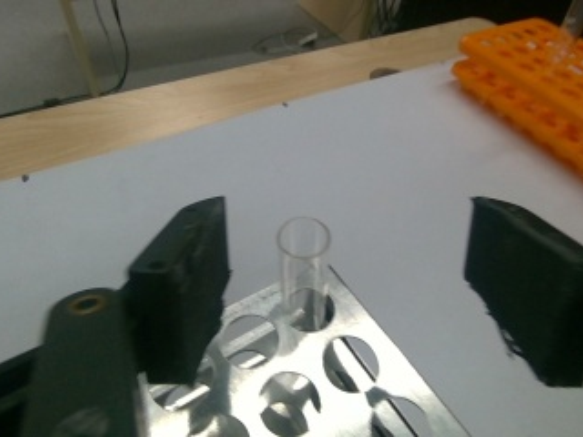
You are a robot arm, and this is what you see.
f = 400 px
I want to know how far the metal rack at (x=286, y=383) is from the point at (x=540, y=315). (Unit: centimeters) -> 7.3 cm
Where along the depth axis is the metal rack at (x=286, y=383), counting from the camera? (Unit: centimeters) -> 12.0 cm
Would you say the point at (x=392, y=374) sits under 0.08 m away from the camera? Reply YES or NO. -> NO
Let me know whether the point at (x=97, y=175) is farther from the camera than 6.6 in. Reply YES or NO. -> YES
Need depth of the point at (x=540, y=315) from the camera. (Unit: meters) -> 0.077 m
